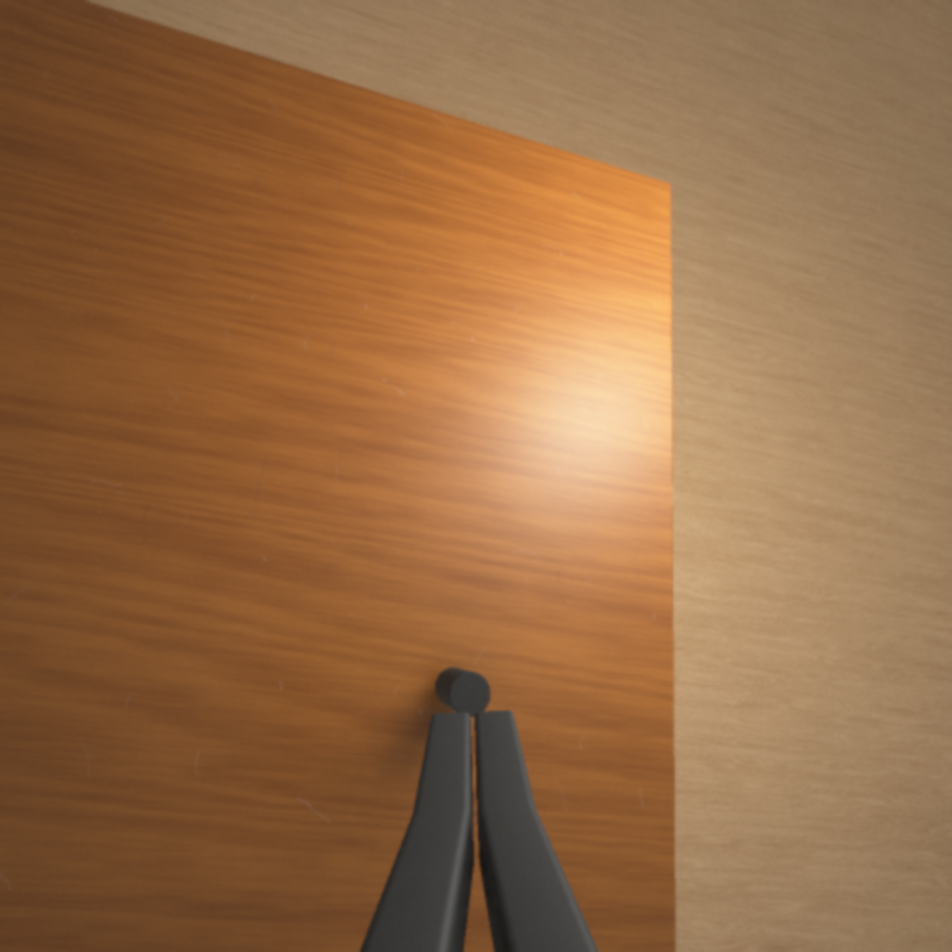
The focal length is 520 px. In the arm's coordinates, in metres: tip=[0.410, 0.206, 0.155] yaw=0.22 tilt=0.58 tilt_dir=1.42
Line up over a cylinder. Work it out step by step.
Cylinder: pixel (463, 691)
Spot straight below the gripper: (393, 676)
Offset right in the image ≈ 0.037 m
Offset up in the image ≈ -0.007 m
Image right, in the arm's axes = (cos(yaw), sin(yaw)) = (cos(0.22), sin(0.22)) = (0.976, 0.218)
Image up, in the arm's axes = (-sin(yaw), cos(yaw)) = (-0.218, 0.976)
Move = offset right · image right + offset up · image up = 0.037 · (0.976, 0.218) + (-0.007) · (-0.218, 0.976) = (0.038, 0.001) m
Target = tip + move = (0.410, 0.206) + (0.038, 0.001) = (0.448, 0.207) m
Length of the move = √(0.038² + 0.001²) = 0.038 m
Already lined up (within 0.02 m)? 0.038 ≥ 0.02, so no
